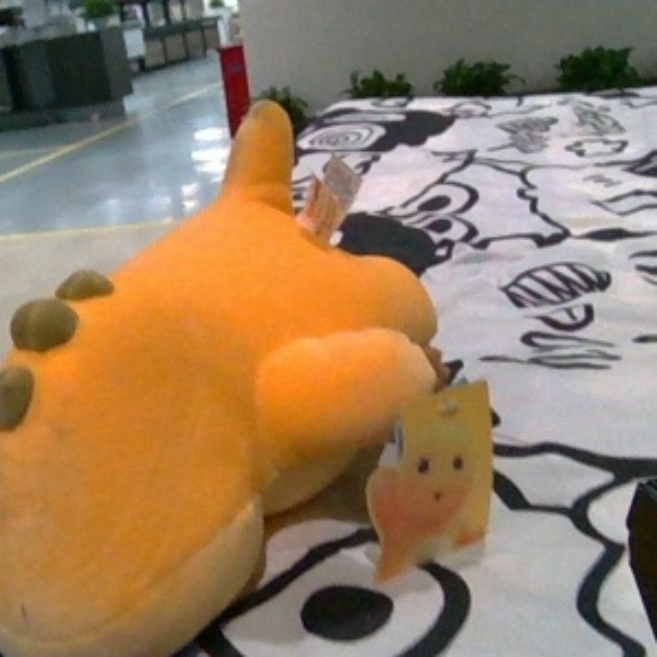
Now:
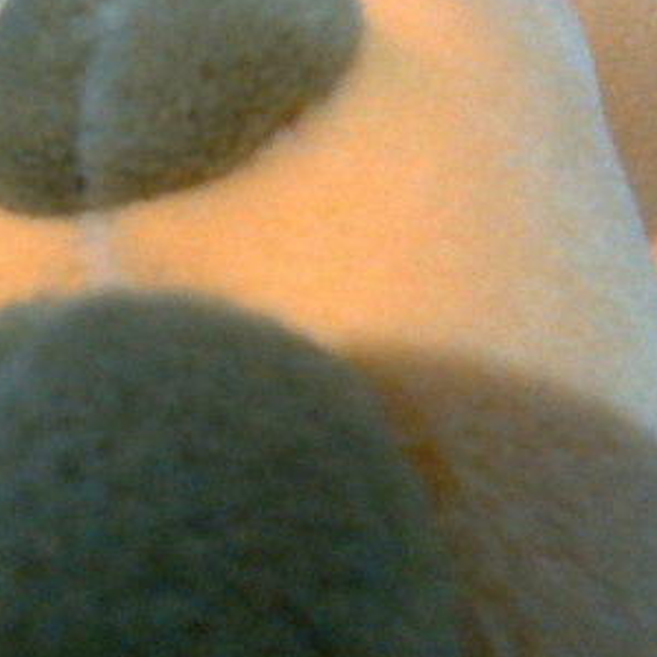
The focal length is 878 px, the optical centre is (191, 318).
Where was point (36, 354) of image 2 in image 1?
out of view
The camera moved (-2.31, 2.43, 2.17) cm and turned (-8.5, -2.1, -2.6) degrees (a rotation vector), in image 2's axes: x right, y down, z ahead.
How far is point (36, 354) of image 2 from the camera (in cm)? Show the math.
Same point in image 1: out of view, so can't triangulate
Depth by eye ≈ 8.1 cm
